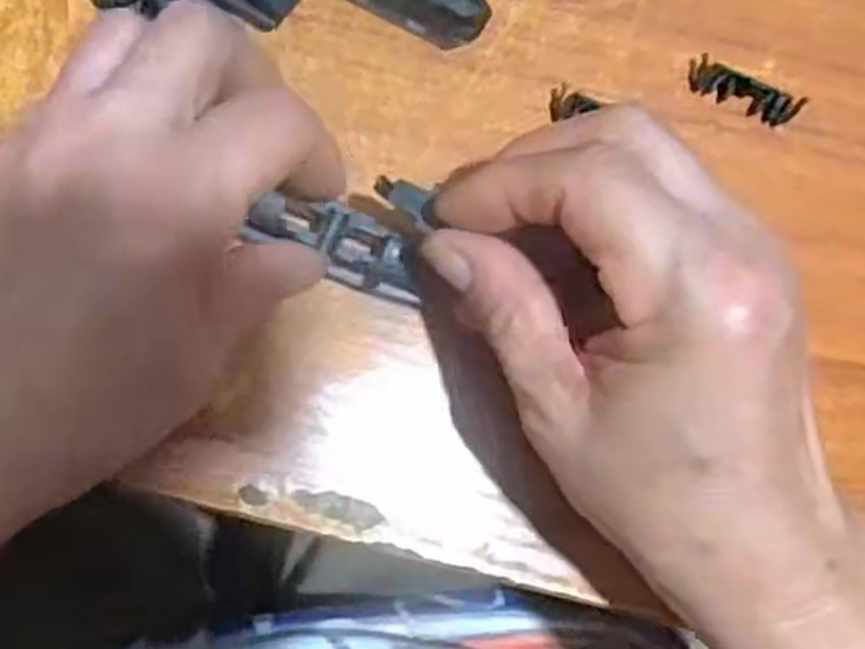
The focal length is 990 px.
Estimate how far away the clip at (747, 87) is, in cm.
32.2
